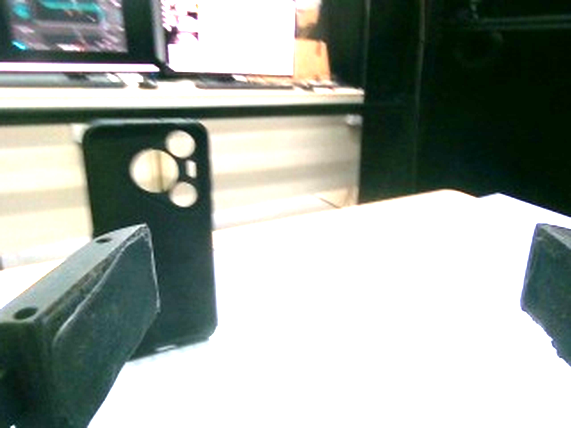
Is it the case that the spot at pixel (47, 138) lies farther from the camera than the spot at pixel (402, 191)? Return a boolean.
false

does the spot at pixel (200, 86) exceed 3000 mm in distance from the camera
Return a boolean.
false

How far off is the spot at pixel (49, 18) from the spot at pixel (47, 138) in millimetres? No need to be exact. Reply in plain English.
Best guess: 521 mm.

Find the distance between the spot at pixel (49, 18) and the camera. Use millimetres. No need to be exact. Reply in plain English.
I'd estimate 1442 mm.

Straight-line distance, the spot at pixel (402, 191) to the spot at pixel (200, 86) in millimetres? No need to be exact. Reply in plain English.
Close to 982 mm.

